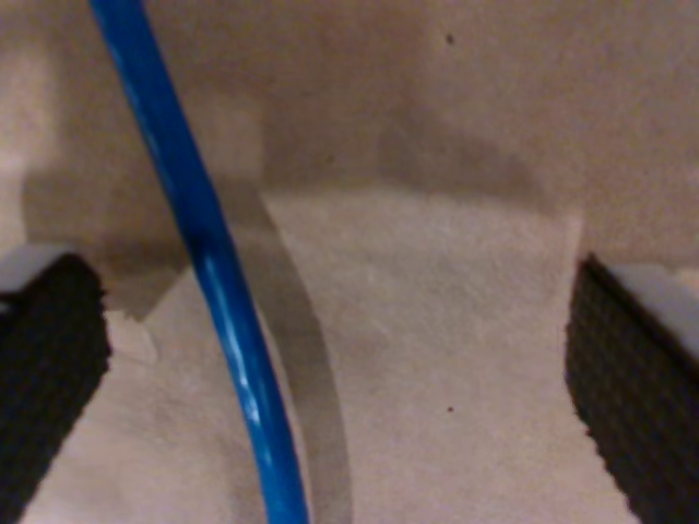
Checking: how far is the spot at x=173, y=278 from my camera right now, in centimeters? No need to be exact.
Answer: 14 centimeters
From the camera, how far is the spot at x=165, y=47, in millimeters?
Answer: 126 millimeters
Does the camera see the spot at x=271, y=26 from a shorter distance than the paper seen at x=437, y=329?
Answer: yes
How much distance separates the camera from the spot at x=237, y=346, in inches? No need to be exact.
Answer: 5 inches
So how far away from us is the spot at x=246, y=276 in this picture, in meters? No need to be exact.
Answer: 0.14 meters
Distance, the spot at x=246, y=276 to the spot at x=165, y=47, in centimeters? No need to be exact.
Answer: 5 centimeters
